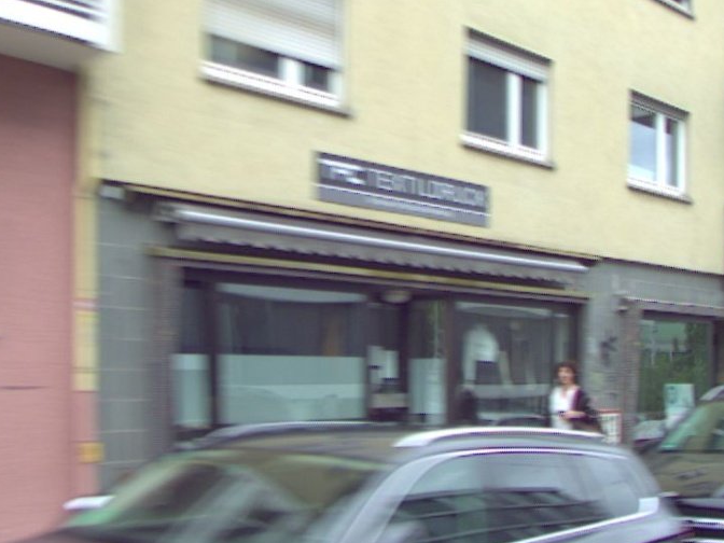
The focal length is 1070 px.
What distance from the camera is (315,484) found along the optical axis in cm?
521

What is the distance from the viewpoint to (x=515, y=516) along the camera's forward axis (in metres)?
4.48

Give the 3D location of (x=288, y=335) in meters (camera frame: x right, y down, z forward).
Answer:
(-1.26, 1.03, 17.97)

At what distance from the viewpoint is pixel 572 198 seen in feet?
47.8

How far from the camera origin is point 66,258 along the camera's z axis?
27.7 ft

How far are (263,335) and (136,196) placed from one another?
8.64 meters

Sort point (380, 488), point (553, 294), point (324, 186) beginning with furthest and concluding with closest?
point (553, 294), point (324, 186), point (380, 488)

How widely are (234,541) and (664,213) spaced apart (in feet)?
40.6

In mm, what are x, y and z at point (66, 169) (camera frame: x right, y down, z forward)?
(-2389, -800, 8537)

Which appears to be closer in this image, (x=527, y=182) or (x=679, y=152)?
(x=527, y=182)

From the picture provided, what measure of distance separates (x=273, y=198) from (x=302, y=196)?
1.22 ft

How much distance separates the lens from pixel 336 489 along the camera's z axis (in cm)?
514

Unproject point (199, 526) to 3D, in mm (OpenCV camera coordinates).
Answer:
(-784, 1191, 5071)

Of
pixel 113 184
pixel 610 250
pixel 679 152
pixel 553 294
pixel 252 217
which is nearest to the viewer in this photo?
pixel 113 184

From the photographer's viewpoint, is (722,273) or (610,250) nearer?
(610,250)

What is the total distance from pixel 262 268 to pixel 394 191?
2324mm

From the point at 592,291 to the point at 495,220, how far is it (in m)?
2.04

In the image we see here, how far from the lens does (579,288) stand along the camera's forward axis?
14.2 meters

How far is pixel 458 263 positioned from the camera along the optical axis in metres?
12.6

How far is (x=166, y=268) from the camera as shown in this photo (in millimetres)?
9015

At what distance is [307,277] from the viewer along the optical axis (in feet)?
34.2

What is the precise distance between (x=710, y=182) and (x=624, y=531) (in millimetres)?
13388

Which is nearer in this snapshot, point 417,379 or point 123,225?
point 123,225
